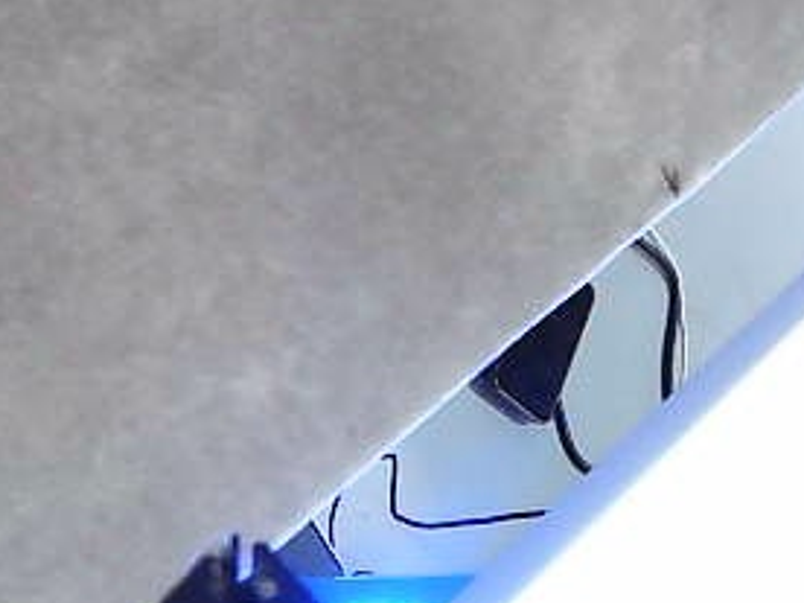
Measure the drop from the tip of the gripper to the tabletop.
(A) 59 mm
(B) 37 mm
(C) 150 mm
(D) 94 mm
(C)
